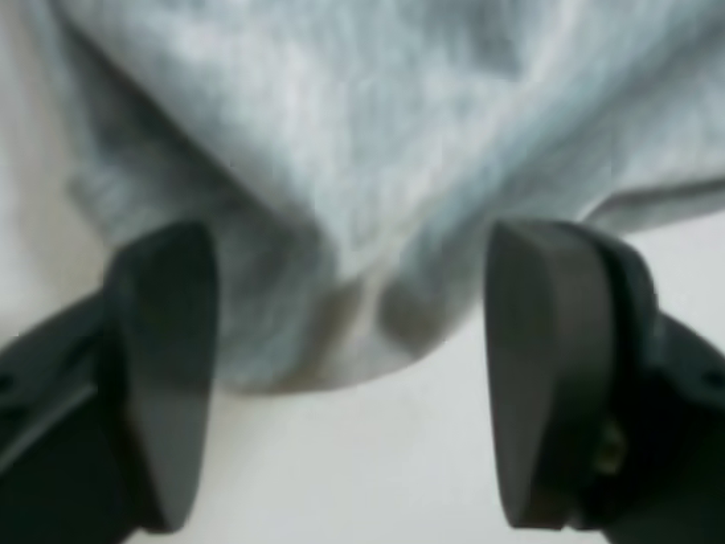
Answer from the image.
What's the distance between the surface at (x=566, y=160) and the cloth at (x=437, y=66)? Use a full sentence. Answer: The distance from the surface at (x=566, y=160) to the cloth at (x=437, y=66) is 0.033 metres.
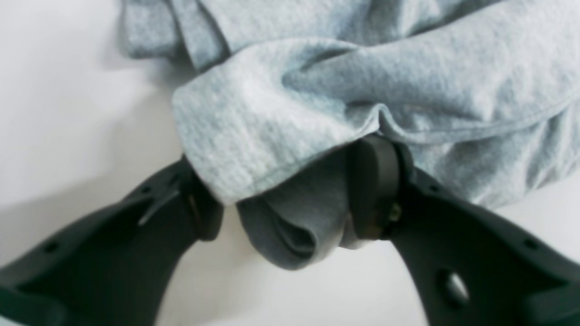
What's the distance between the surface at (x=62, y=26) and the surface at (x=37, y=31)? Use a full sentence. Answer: The distance from the surface at (x=62, y=26) to the surface at (x=37, y=31) is 0.011 metres.
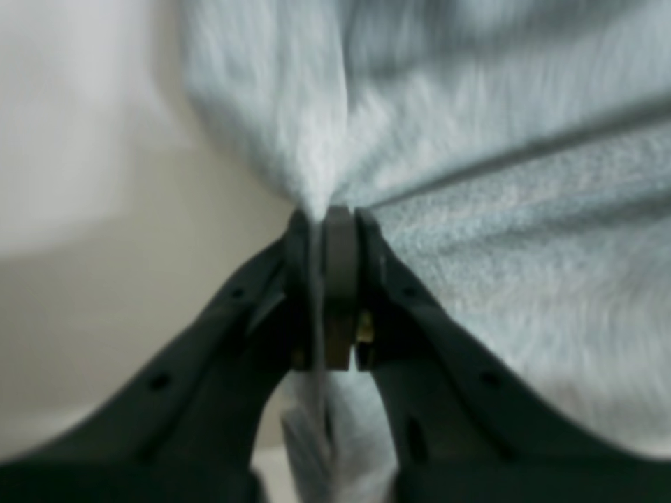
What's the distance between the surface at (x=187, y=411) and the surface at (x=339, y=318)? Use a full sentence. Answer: The distance from the surface at (x=187, y=411) to the surface at (x=339, y=318) is 0.043 metres.
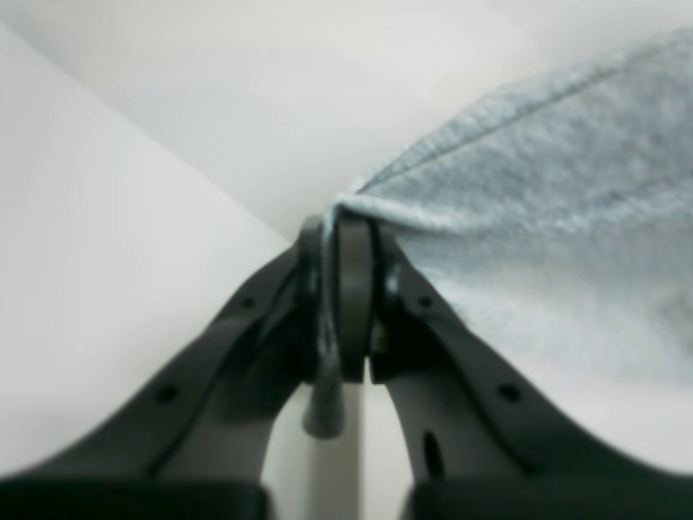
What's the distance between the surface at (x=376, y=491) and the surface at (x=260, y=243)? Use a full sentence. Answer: The distance from the surface at (x=376, y=491) to the surface at (x=260, y=243) is 0.460 metres.
